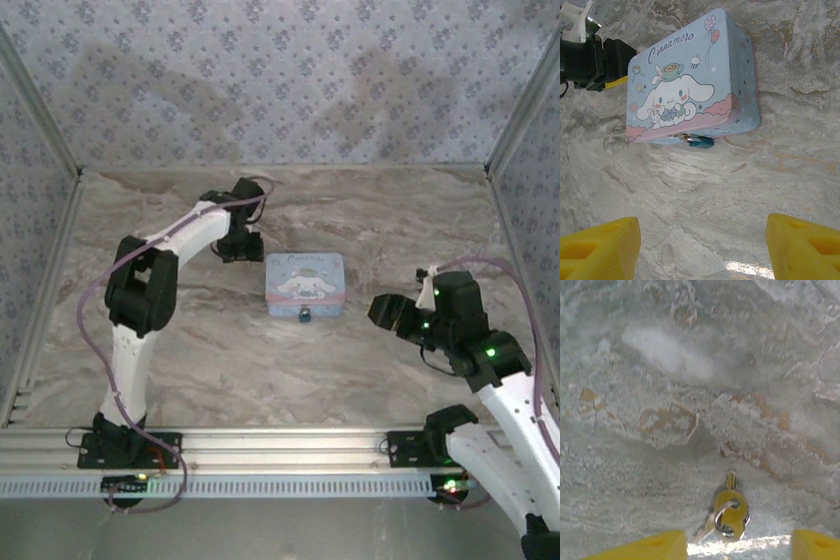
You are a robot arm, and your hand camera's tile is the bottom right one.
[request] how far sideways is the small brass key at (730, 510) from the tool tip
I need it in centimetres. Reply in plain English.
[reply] Probably 0.2 cm to the left.
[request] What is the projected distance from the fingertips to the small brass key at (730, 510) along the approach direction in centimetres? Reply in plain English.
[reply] 2.1 cm from the fingertips.
